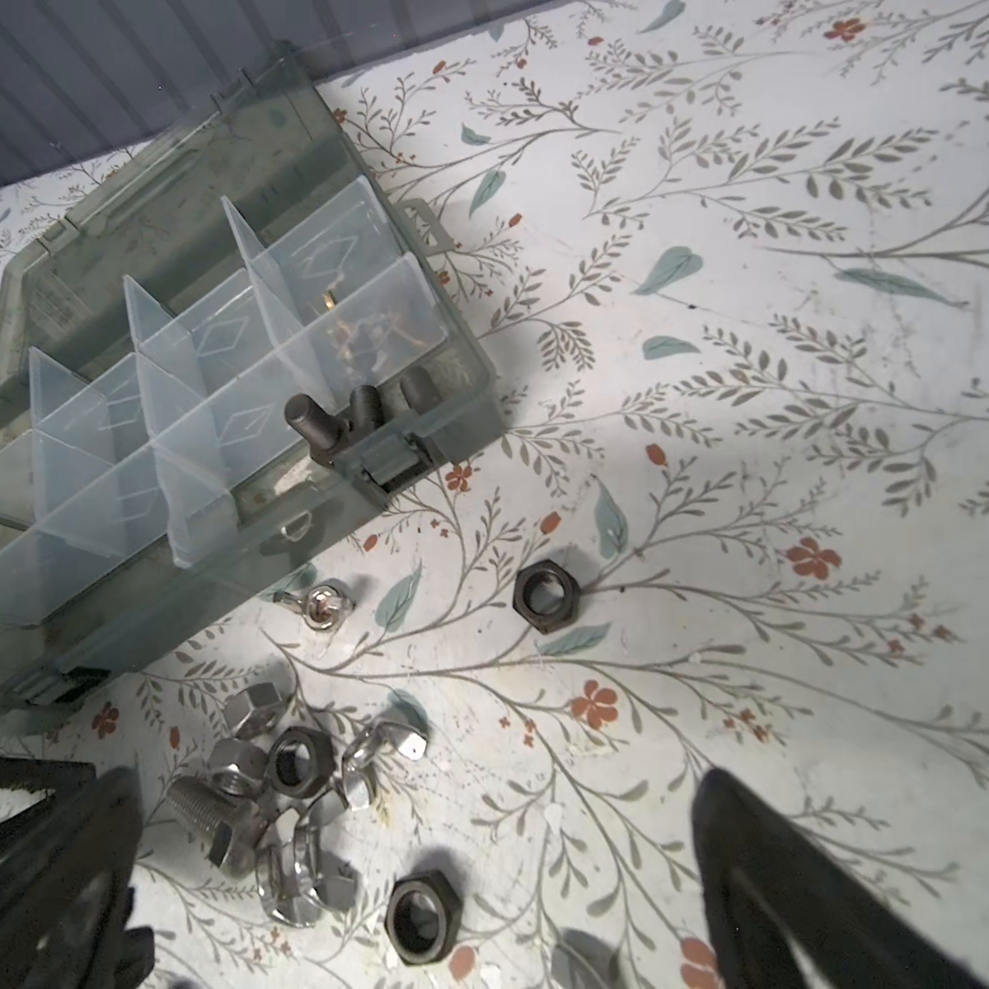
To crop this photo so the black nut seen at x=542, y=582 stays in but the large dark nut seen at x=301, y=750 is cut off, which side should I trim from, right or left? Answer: Left
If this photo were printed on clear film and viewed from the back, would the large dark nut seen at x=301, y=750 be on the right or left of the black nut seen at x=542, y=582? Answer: Right
